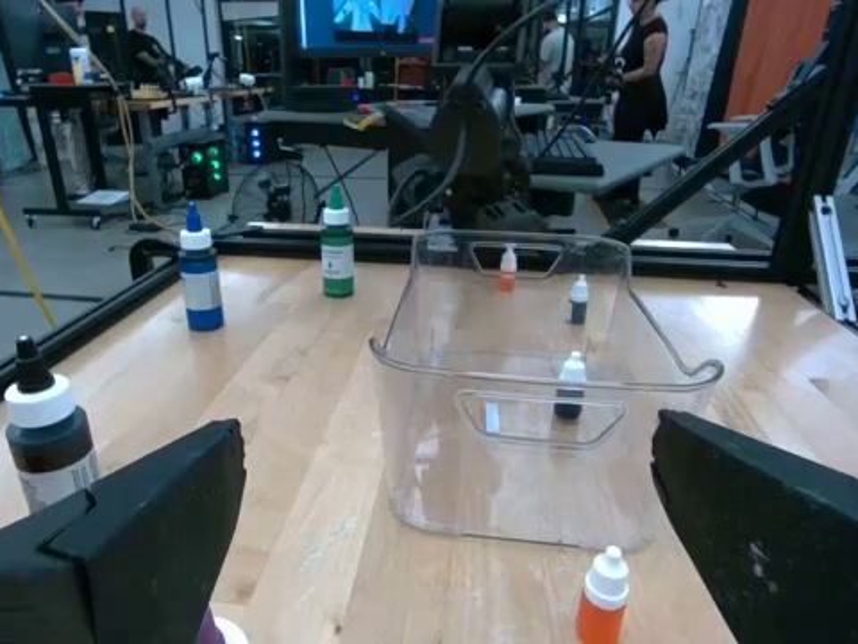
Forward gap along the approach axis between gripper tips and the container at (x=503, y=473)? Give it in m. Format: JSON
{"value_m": 0.141}
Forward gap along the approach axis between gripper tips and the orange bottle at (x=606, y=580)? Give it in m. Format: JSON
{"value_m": 0.088}
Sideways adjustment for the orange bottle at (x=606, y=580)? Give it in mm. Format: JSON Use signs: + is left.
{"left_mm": -77}
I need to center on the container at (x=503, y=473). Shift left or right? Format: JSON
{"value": "right"}
